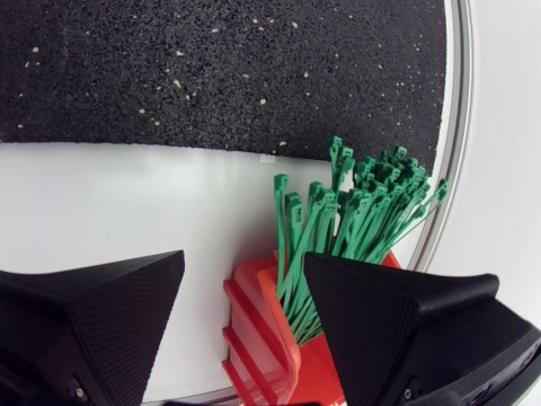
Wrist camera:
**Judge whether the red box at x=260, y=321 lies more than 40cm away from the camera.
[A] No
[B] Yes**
A

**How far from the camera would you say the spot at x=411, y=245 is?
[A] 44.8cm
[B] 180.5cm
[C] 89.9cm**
A

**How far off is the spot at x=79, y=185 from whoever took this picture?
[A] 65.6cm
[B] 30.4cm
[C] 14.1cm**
C

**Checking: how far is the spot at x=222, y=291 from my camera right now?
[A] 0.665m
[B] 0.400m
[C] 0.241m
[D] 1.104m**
C

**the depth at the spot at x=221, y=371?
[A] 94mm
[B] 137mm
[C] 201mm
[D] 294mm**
D

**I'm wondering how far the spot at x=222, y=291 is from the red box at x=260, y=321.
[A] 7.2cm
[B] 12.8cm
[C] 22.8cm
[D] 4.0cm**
A

